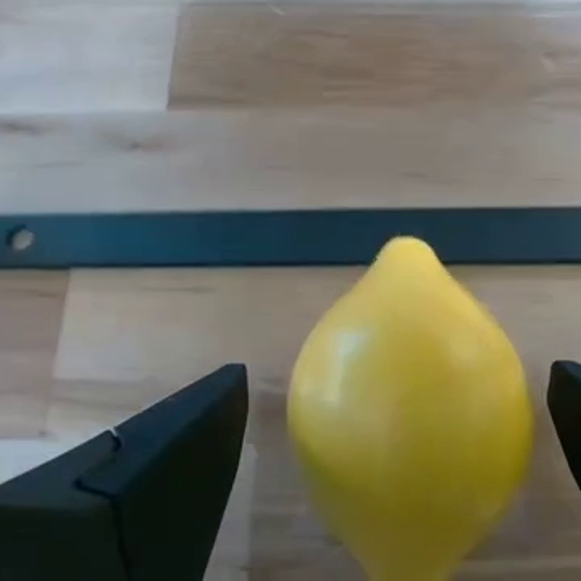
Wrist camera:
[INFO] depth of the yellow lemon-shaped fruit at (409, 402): 0.08 meters.
